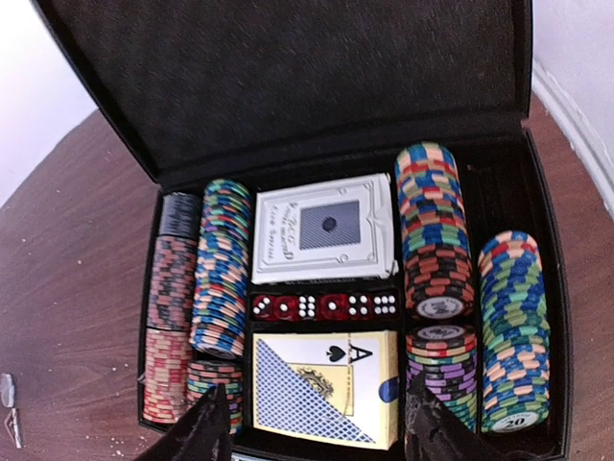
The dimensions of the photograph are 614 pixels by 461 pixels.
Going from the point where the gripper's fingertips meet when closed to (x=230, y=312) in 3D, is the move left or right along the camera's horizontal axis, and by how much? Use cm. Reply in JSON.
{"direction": "left", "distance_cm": 5.4}

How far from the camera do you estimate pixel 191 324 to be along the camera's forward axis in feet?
0.717

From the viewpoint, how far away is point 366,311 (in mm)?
188

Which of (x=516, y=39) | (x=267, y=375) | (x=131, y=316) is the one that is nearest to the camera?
(x=516, y=39)

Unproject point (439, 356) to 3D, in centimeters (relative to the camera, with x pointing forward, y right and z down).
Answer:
(14.5, 6.4, 6.3)

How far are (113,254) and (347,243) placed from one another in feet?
0.876

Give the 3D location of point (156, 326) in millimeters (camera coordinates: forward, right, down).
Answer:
(207, -110, 69)

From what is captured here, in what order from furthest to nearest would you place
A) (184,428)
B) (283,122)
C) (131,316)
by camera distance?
1. (131,316)
2. (283,122)
3. (184,428)

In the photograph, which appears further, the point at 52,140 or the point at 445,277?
the point at 52,140

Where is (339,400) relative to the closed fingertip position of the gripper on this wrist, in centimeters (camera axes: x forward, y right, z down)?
(6.9, 1.3, 4.0)

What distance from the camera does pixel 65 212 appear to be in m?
0.384

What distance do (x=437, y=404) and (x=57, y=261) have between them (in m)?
0.484

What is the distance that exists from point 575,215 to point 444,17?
0.156 metres

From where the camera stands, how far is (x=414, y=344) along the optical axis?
15.6cm

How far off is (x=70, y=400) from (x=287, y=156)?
1.241 feet

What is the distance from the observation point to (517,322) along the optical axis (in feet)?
0.460

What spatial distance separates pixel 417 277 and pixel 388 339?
3.7cm

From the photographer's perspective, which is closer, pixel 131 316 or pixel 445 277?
pixel 445 277

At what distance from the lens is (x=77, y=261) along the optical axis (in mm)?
337

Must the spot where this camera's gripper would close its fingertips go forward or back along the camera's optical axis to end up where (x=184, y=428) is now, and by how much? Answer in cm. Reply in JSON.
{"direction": "back", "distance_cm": 2.8}

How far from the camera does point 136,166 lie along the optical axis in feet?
1.123

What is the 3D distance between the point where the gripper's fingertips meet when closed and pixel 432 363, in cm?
8.0

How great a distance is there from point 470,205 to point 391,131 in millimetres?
70

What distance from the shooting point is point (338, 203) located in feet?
0.672

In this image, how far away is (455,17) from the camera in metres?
0.132

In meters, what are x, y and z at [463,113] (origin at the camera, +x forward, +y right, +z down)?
(0.177, 0.093, -0.070)

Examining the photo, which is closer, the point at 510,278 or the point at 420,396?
the point at 420,396
